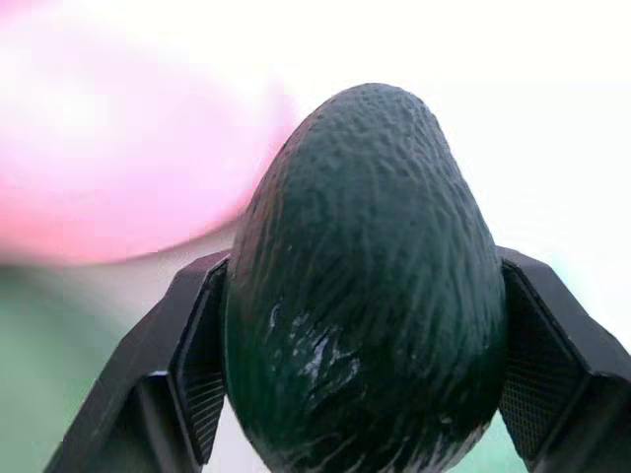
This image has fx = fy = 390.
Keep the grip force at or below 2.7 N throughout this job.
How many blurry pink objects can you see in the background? Just one
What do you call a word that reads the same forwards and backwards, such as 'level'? A word that reads the same in both directions is called a palindrome.
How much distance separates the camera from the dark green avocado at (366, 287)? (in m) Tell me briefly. It's roughly 0.056 metres from the lens.
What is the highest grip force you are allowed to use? You may use a grip force of at most 2.7 N.
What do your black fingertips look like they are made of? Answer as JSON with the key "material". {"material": "rubber or plastic"}
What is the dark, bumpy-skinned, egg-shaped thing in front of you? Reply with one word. Avocado
